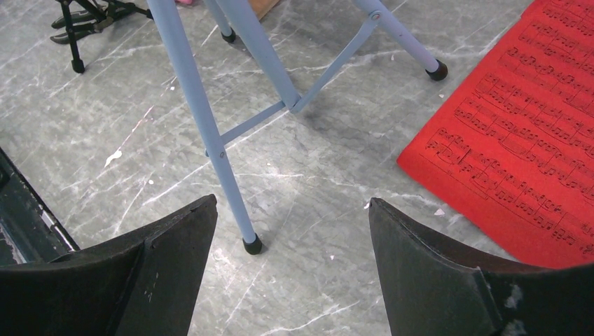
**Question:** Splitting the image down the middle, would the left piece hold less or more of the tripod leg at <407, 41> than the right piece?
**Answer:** less

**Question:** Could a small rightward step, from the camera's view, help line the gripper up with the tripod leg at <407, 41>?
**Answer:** yes

